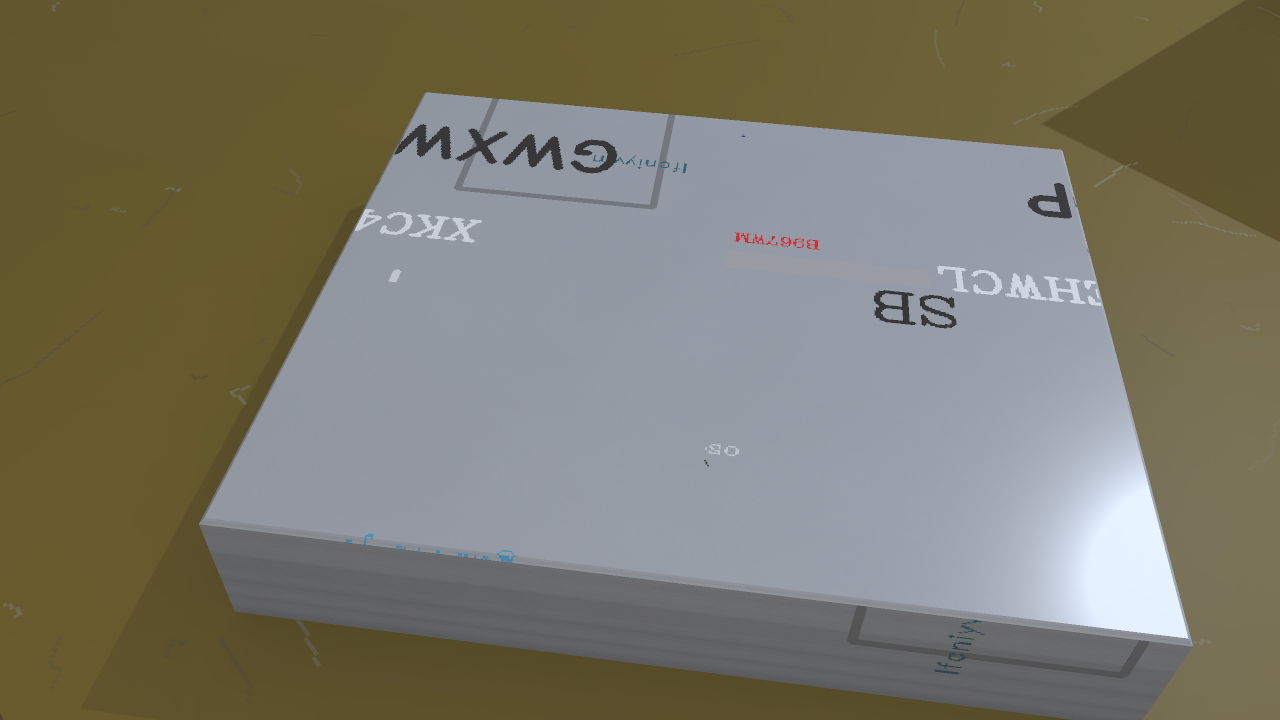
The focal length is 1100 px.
Question: i need the depth for the surface at x=612, y=234
Answer: 23.4 cm.

Question: distance camera the box @ x=717, y=415
Answer: 19.7 cm.

Question: Compute the depth of the surface at x=1043, y=517 in camera coordinates.
Answer: 18.2 cm.

Question: The surface at x=232, y=637 is how far from the camera?
Answer: 19.2 cm.

Question: Can you tell how far the surface at x=804, y=661 is from the camera?
Answer: 18.2 cm.

Question: Which of the surface at x=509, y=84 or the surface at x=614, y=615 is the shorter distance from the camera?
Answer: The surface at x=614, y=615.

Question: The surface at x=509, y=84 is how far from the box @ x=717, y=415?
Answer: 16.9 cm.

